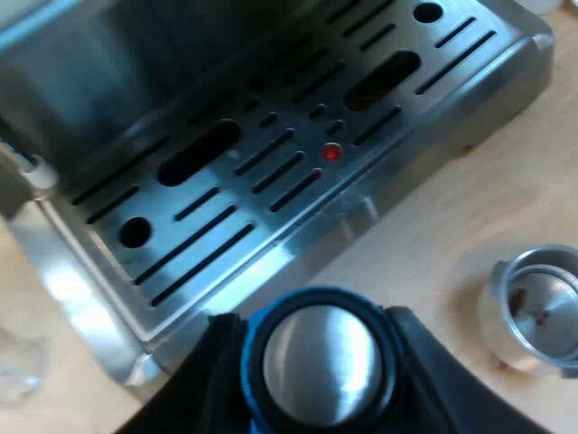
proximity winner the spot at pixel 383,225 vs the blue tamper at pixel 318,366: blue tamper at pixel 318,366
the spot at pixel 561,76 depth value (cm): 39
camera-to-spot at pixel 134,131 distance (cm): 32
viewer distance to the spot at pixel 183,391 (cm): 8
the spot at pixel 13,308 distance to camera (cm): 34
the spot at pixel 482,138 observed depth (cm): 35
